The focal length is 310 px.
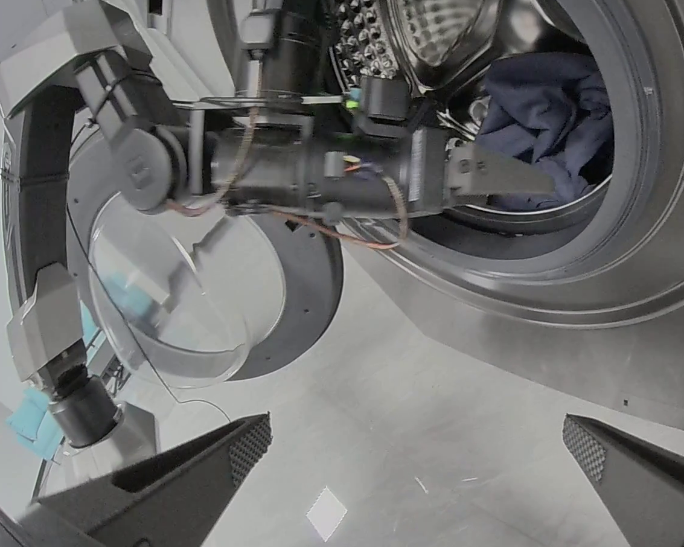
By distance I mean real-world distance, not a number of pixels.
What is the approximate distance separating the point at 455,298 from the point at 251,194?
294 mm

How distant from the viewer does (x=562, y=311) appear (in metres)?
0.241

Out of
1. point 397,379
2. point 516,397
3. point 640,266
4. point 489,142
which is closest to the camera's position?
point 640,266

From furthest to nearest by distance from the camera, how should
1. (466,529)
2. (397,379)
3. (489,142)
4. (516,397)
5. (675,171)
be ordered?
(397,379), (516,397), (466,529), (489,142), (675,171)

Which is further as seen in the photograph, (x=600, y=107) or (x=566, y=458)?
(x=566, y=458)

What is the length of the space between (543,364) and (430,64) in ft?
1.619

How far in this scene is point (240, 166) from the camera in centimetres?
19.0

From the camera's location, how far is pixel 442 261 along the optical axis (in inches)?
13.16

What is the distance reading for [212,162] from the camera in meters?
0.193

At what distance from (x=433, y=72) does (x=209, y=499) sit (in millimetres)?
560

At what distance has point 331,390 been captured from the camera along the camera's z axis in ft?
2.657

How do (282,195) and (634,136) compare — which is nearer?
(634,136)

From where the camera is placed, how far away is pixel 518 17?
0.914ft

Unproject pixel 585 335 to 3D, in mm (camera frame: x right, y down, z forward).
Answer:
(233, 65, 243)

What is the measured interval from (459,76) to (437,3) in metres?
0.120

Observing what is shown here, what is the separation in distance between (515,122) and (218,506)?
0.360m

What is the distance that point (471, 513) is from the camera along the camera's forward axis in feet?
1.297

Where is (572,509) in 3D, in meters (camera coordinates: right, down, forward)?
(0.300, 0.343, 0.297)

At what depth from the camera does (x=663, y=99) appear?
7.4 centimetres

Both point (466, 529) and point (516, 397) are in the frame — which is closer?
point (466, 529)

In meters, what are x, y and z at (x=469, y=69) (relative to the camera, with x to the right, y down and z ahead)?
(0.184, -0.315, 0.395)

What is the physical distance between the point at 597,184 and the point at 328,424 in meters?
0.742

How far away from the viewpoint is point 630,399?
27.3 cm
